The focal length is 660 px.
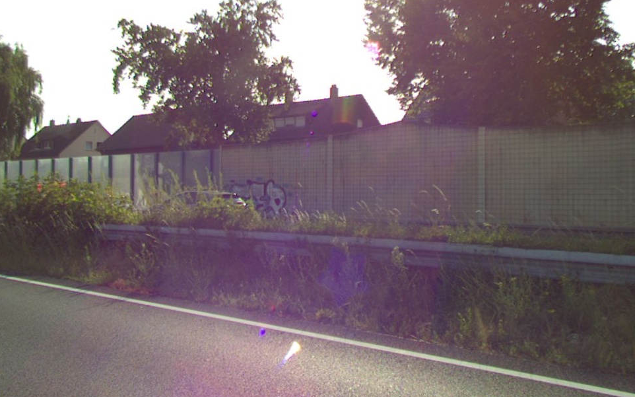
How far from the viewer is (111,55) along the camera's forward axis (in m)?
34.6

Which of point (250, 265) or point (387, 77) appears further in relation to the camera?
point (387, 77)

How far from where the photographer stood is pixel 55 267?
1144 centimetres

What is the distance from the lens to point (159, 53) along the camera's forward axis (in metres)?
34.0

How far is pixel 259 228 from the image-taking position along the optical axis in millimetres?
9946

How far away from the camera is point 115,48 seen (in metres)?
34.5

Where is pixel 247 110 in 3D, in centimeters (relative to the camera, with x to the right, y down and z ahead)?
(-384, -472, 3603)

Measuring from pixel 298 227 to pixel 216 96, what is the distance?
26917mm

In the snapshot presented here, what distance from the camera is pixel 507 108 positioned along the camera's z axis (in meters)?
24.7

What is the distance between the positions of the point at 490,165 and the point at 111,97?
22.6 meters

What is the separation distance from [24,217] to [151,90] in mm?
21680

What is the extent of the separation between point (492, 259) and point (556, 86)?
21437mm

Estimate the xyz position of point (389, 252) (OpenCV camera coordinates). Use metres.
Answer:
(0.93, 0.67, 8.59)

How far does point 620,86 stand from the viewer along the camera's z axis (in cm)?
2514

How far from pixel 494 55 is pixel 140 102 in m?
19.7

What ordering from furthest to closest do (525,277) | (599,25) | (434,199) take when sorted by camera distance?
(599,25) > (434,199) > (525,277)

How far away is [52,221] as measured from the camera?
1325 cm

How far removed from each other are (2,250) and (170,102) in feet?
82.0

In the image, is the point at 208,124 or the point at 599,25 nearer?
the point at 599,25

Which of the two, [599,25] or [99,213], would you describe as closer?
[99,213]

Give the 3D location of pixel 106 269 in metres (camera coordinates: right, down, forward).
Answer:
(-3.55, 1.17, 11.00)

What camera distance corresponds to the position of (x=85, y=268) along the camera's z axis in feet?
37.7

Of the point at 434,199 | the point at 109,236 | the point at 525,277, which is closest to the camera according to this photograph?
the point at 525,277
